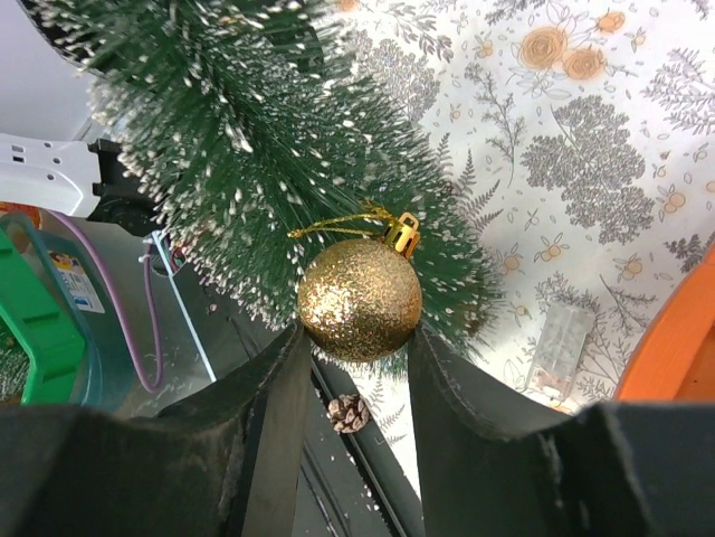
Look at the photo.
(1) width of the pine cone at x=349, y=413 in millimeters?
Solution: 39 mm
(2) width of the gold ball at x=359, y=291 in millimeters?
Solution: 35 mm
